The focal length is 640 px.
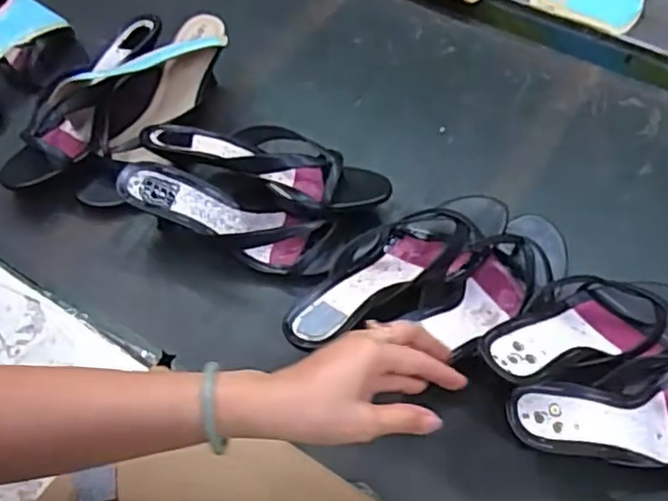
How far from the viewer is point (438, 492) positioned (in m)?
0.531

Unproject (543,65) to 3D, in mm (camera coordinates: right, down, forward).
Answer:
(250, -220, 792)

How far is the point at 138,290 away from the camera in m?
0.611

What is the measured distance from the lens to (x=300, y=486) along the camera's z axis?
1.577ft

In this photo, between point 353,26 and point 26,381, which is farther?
point 353,26

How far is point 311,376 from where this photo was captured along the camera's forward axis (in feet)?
1.307

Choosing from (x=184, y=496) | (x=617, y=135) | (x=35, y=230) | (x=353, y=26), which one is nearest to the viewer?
(x=184, y=496)

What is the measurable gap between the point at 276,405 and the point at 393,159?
0.393 m

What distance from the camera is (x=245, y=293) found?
2.015ft

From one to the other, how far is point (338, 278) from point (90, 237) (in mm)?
273

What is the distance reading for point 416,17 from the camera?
844 millimetres

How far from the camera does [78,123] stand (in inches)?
27.72

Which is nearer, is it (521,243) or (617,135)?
(521,243)

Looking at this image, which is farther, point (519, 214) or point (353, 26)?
point (353, 26)

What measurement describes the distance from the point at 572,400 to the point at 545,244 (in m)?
0.180

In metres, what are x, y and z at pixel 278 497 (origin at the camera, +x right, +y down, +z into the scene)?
(-0.042, 0.189, 0.477)

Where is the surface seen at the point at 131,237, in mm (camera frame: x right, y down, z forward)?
(-208, -13, 647)

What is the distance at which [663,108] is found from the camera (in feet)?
2.497

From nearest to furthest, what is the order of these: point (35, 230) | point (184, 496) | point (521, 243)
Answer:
1. point (184, 496)
2. point (521, 243)
3. point (35, 230)

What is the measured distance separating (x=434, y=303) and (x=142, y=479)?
27.9cm

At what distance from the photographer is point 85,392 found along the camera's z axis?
0.395 metres

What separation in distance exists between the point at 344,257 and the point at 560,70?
387mm

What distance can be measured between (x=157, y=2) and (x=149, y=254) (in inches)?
16.56
